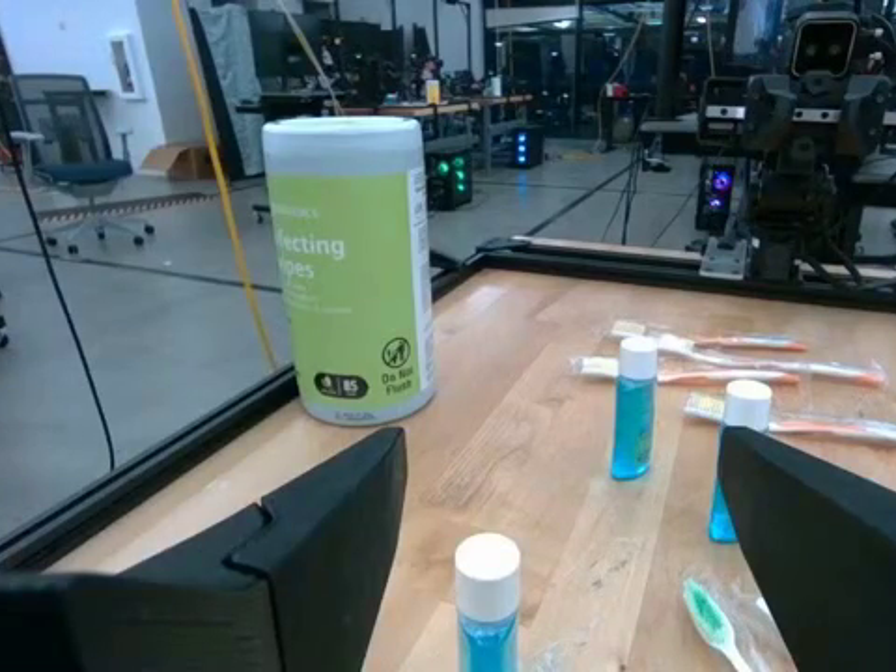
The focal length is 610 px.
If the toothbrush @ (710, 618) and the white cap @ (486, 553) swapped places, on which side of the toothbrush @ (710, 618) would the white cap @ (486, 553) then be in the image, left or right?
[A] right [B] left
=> A
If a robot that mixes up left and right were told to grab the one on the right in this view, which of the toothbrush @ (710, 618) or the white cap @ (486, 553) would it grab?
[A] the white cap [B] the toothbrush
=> A
